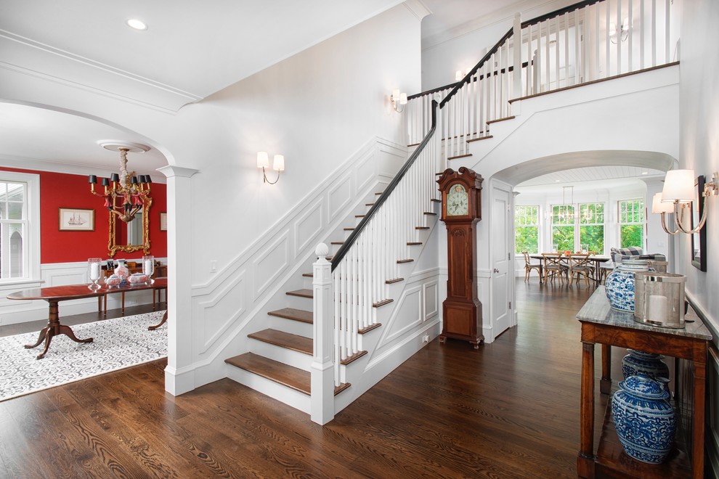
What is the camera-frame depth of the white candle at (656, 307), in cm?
179.7
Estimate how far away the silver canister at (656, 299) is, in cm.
177.4
